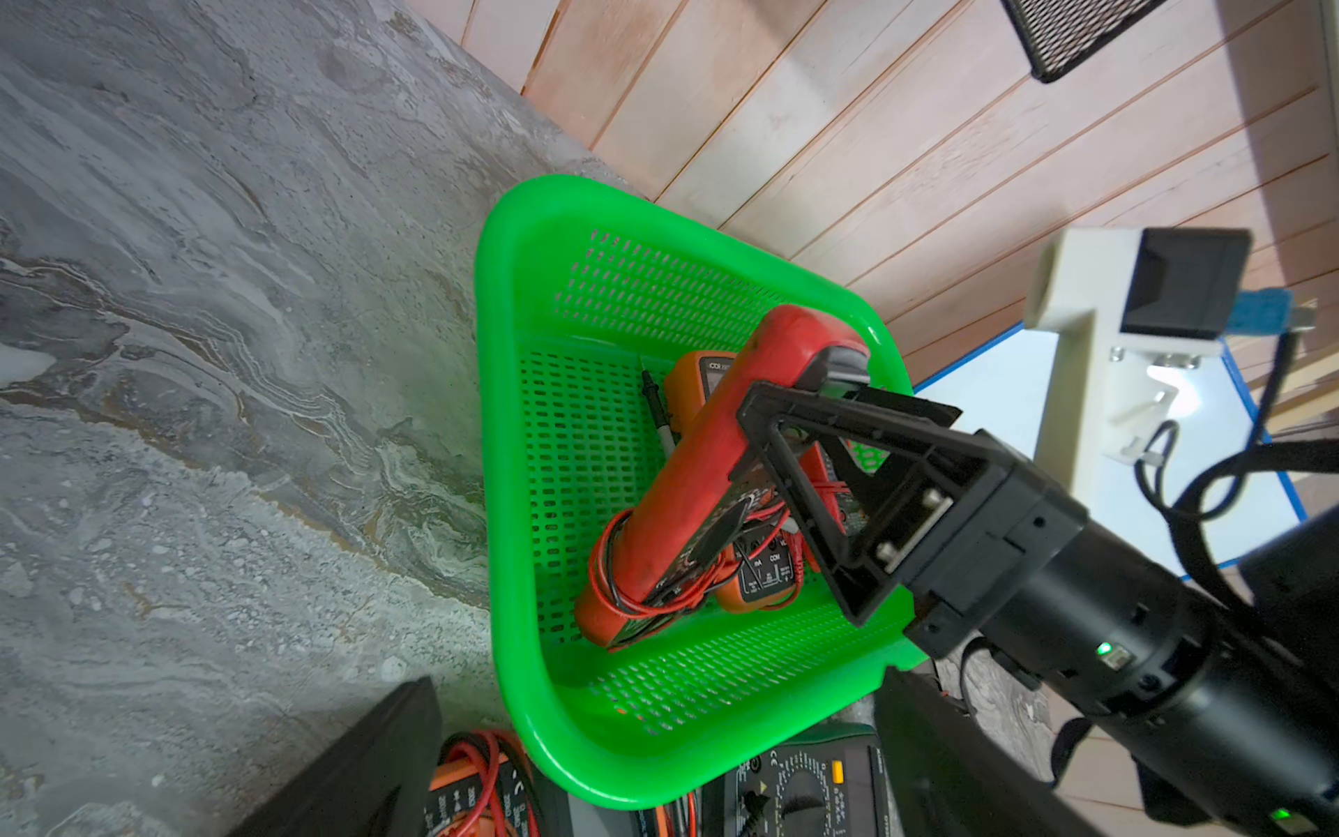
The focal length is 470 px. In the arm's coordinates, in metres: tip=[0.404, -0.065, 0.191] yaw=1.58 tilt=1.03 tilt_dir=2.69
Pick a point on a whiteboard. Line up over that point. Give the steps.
Whiteboard: at (992, 385)
Going straight down, the gripper lands at: (512, 675)
Offset right in the picture ≈ 0.376 m
Offset up in the picture ≈ 0.199 m
Picture right, in the arm's axes = (cos(yaw), sin(yaw)) = (cos(1.58), sin(1.58)) = (-0.009, 1.000)
Picture up, in the arm's axes = (-sin(yaw), cos(yaw)) = (-1.000, -0.009)
Move = offset right · picture right + offset up · picture up = 0.376 · (-0.009, 1.000) + 0.199 · (-1.000, -0.009) = (-0.202, 0.374) m
Target = tip + move = (0.404, -0.065) + (-0.202, 0.374) = (0.202, 0.309) m
Distance to move = √((-0.202)² + 0.374²) = 0.425 m
Lined up before moving (within 0.02 m)? 0.425 ≥ 0.02, so no
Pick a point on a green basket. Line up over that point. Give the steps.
Green basket: at (611, 286)
Going straight down, the gripper lands at: (512, 675)
Offset right in the picture ≈ 0.050 m
Offset up in the picture ≈ 0.195 m
Picture right, in the arm's axes = (cos(yaw), sin(yaw)) = (cos(1.58), sin(1.58)) = (-0.009, 1.000)
Picture up, in the arm's axes = (-sin(yaw), cos(yaw)) = (-1.000, -0.009)
Move = offset right · picture right + offset up · picture up = 0.050 · (-0.009, 1.000) + 0.195 · (-1.000, -0.009) = (-0.195, 0.048) m
Target = tip + move = (0.404, -0.065) + (-0.195, 0.048) = (0.209, -0.017) m
Distance to move = √((-0.195)² + 0.048²) = 0.201 m
Lined up before moving (within 0.02 m)? 0.201 ≥ 0.02, so no
